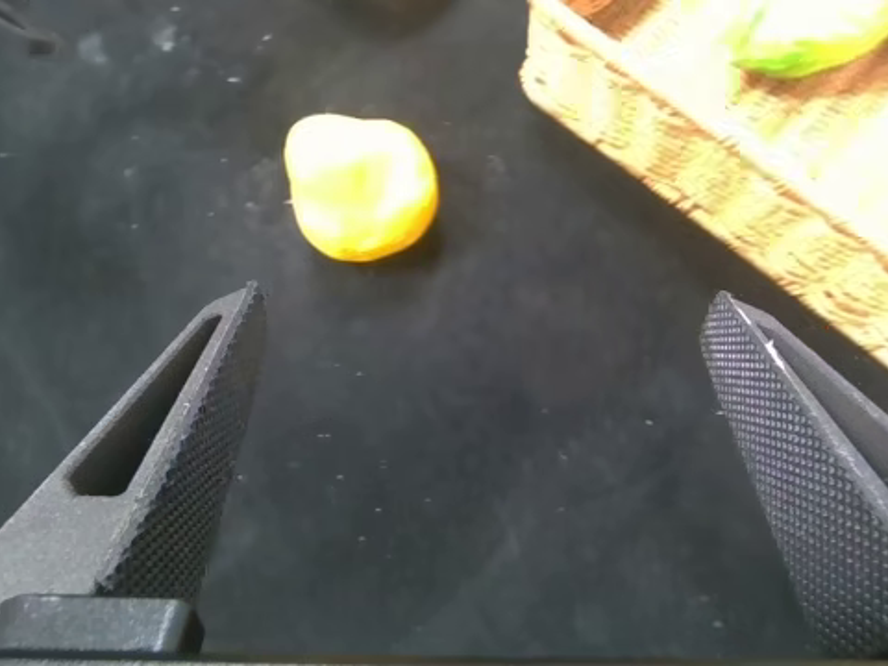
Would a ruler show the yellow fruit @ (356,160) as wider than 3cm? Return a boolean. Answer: True
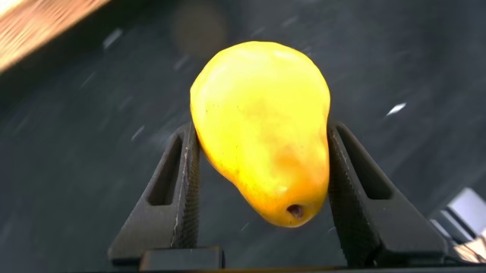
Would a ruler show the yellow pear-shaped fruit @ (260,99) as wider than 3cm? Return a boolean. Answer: True
